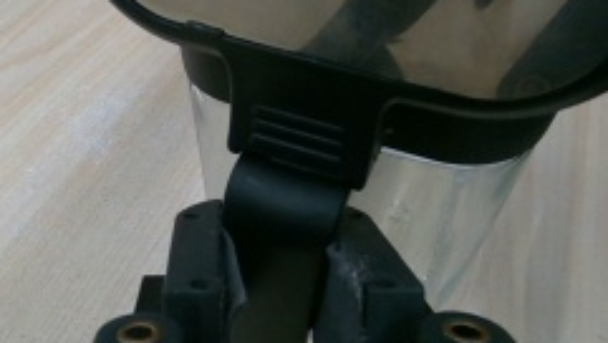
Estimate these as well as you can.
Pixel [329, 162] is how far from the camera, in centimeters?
7.9 centimeters.
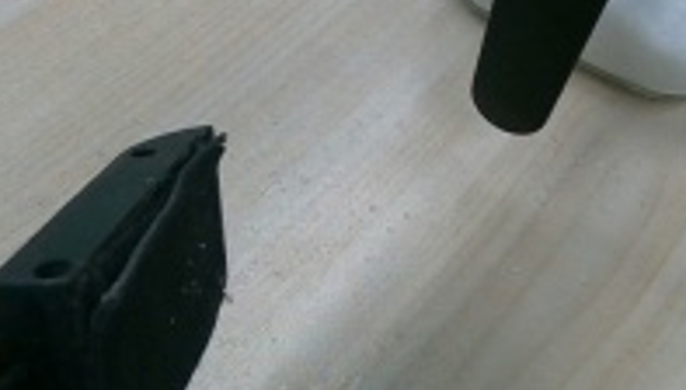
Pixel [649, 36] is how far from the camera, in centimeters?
15.1 centimeters.
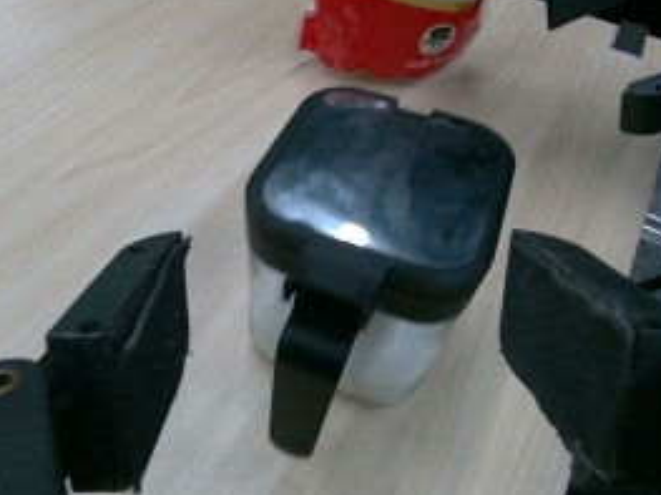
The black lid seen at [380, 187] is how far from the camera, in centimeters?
16.1 centimeters.
